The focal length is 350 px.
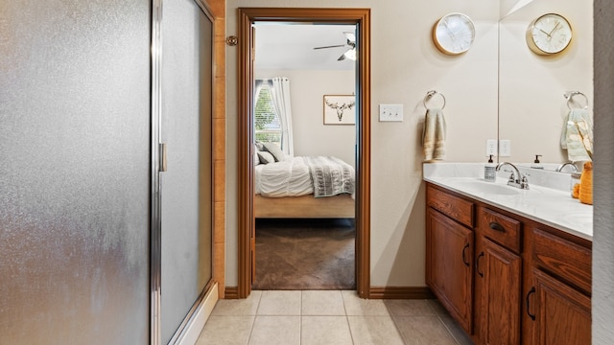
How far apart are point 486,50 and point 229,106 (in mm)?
1802

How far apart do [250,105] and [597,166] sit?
6.91 feet

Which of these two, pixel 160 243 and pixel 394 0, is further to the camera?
pixel 394 0

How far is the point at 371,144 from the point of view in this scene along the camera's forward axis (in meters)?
2.39

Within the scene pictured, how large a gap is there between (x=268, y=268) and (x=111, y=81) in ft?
7.31

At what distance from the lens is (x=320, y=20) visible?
237 centimetres

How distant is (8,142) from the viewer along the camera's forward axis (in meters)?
0.68

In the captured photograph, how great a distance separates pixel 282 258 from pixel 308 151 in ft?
13.1

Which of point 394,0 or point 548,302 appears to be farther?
point 394,0

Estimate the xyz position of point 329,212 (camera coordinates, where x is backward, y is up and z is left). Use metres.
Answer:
(-4.30, -0.49, -0.28)

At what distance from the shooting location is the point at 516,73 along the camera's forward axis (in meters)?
2.24

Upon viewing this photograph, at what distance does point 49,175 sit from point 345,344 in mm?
1593

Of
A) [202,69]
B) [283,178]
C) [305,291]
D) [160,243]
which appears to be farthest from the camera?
[283,178]

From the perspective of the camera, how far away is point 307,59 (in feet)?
20.1

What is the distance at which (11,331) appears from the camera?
0.69m

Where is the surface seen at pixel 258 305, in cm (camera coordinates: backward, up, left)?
(-230, -88, 32)

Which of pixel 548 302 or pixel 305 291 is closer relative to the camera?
pixel 548 302

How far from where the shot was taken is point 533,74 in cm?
211

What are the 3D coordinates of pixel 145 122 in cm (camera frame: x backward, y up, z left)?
(-129, 19, 60)

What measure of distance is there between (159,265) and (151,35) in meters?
0.92

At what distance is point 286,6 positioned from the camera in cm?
235

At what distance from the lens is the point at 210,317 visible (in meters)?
2.13

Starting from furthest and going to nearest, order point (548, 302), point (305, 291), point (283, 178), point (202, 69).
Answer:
point (283, 178), point (305, 291), point (202, 69), point (548, 302)
